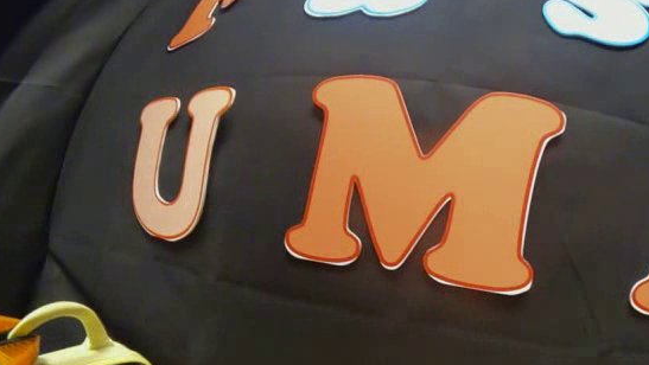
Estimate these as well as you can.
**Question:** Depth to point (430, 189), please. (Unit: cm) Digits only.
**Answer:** 46.9

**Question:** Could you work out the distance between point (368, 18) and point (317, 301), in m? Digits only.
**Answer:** 0.497

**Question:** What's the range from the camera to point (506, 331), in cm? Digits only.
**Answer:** 40.9

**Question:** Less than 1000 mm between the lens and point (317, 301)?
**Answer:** yes

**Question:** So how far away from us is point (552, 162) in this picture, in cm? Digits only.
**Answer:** 41.9

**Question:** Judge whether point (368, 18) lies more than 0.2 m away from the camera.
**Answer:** yes

